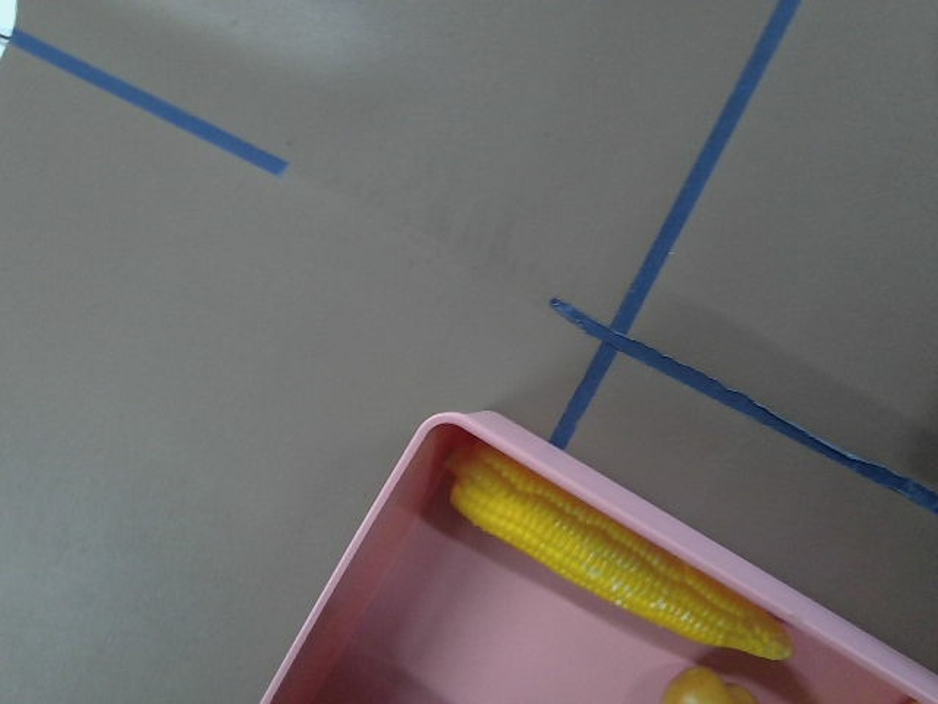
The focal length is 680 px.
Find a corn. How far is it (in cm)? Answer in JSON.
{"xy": [496, 492], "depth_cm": 32.3}
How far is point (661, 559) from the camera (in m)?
0.313
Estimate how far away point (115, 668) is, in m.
0.414
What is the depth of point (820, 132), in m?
0.339
